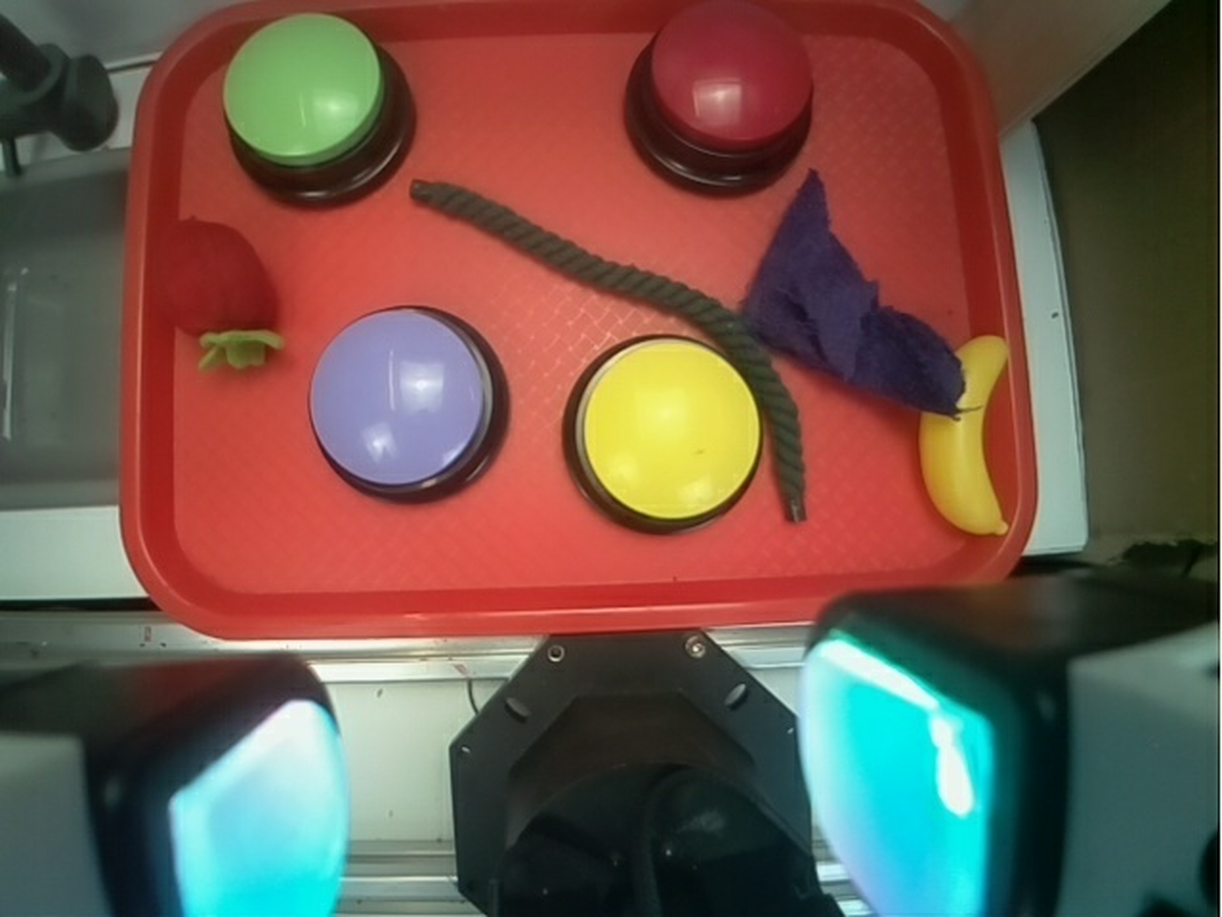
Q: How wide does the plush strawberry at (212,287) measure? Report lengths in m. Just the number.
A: 0.043
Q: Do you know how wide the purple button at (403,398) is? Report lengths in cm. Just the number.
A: 8.0
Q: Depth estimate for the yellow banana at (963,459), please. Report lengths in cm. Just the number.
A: 27.2
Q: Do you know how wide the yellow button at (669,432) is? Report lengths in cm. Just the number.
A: 8.0
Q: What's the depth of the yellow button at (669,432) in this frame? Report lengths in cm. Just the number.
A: 25.3
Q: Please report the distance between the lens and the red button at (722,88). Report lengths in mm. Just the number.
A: 260
